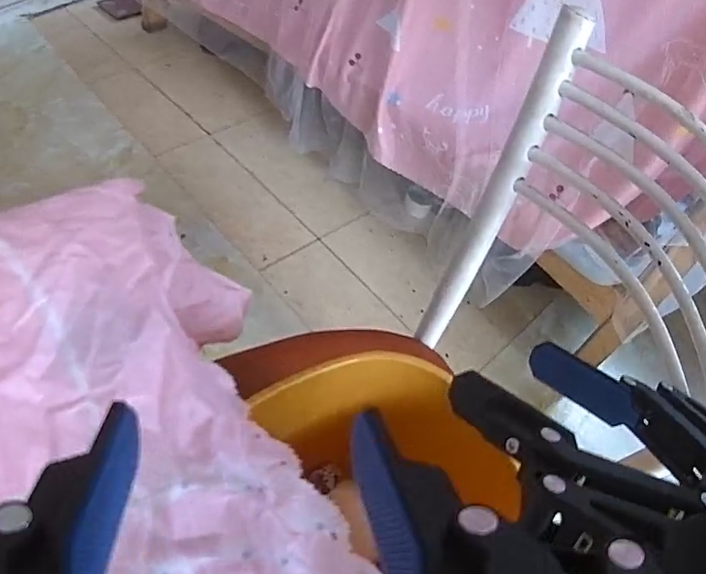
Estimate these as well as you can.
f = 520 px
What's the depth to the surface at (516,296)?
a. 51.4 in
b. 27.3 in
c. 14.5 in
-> a
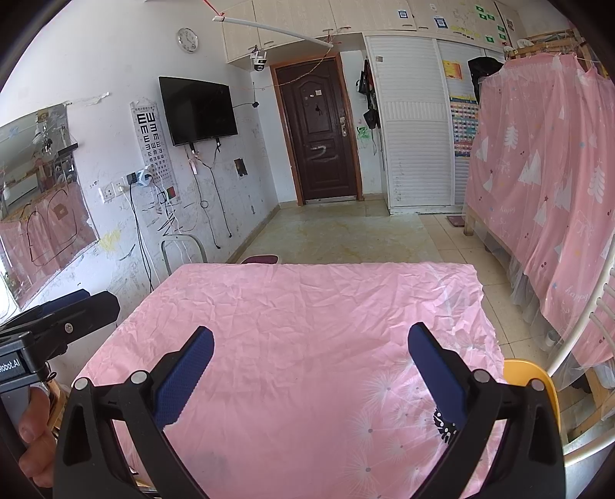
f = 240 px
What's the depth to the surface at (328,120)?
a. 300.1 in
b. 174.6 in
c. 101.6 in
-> c
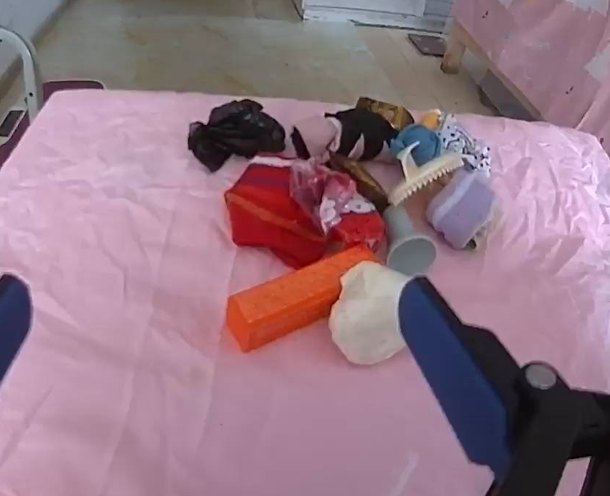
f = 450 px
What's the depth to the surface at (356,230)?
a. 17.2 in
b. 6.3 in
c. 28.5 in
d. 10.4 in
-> d
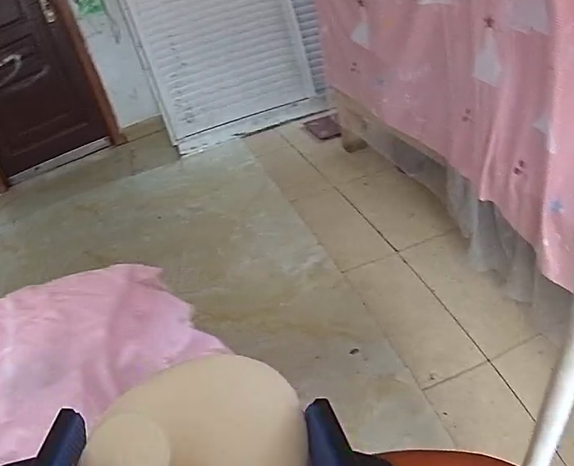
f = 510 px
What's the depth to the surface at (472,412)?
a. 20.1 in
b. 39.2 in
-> b
